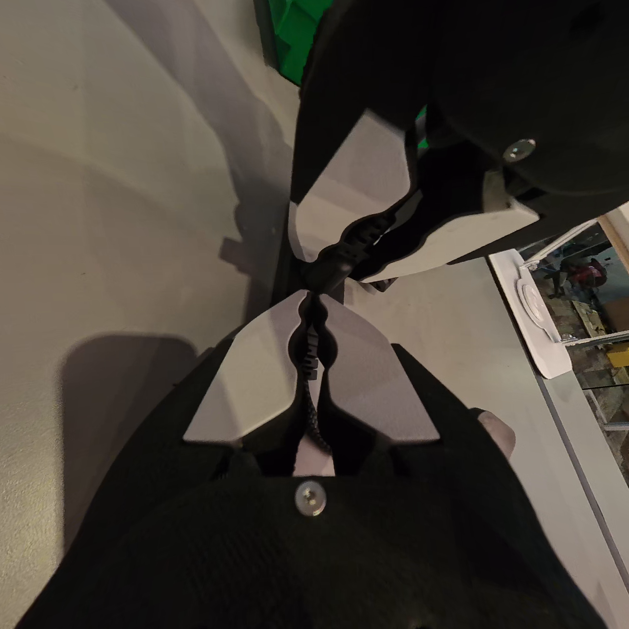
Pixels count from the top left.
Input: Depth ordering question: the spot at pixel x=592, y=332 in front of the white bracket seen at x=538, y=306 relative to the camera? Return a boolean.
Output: false
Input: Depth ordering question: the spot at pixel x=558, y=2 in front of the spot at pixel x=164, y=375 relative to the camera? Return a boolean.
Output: true
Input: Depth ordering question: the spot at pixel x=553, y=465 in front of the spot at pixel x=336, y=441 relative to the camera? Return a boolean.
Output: false
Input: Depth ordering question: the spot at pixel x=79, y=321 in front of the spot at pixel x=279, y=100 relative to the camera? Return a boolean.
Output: true
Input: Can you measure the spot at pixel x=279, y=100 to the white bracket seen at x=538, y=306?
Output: around 47.6 centimeters
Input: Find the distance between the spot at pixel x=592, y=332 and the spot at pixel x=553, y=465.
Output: around 480.3 centimeters
